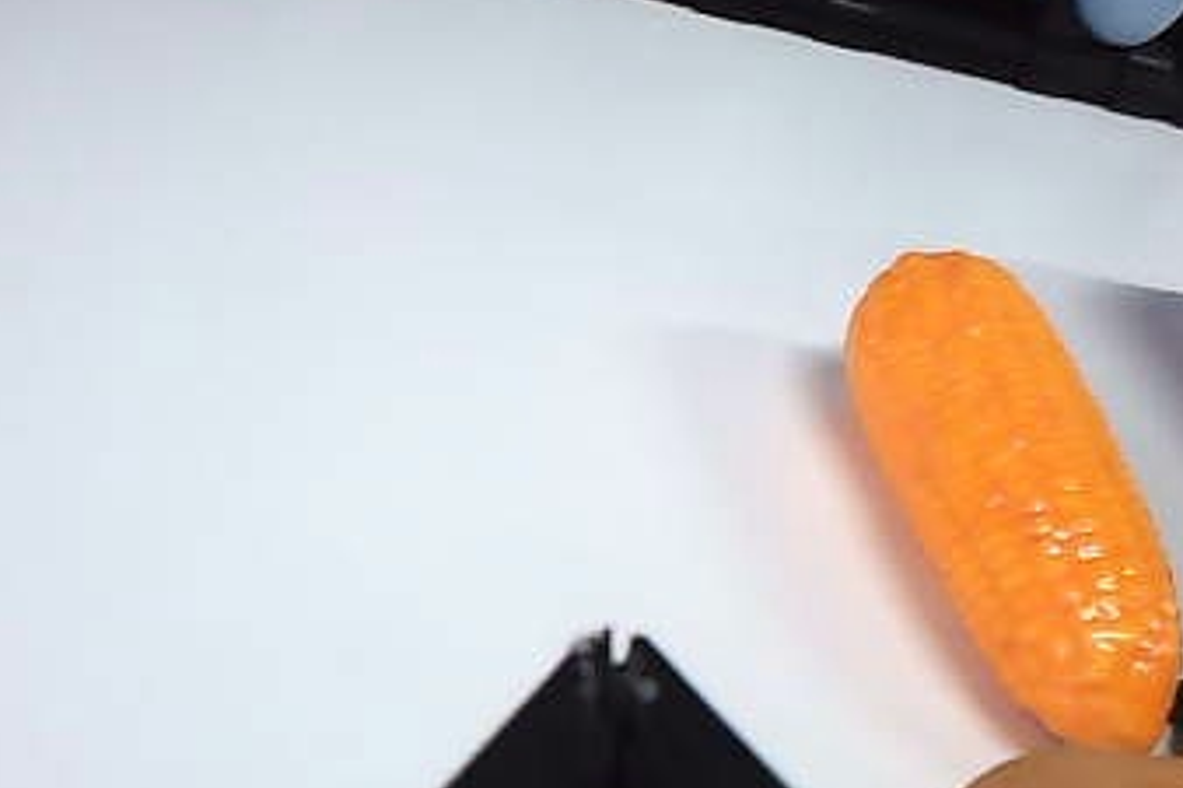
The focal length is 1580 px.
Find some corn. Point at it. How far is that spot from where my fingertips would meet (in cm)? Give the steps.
Where the fingertips would meet: pixel (613, 691), depth ~ 13.3 cm
Corn: pixel (1016, 485), depth ~ 31.6 cm
Ahead = object depth - fingertip depth = 31.6 - 13.3 = 18.3 cm
Right of the fingertips ~ 8.0 cm
Down from the fingertips ~ -0.4 cm
Distance = sqrt(ahead**2 + right**2 + down**2) = sqrt(18.3**2 + 8.0**2 + (-0.4)**2) = 20.0 cm
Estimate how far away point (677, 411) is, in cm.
37.2
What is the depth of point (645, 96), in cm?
51.4
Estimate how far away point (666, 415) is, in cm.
37.0
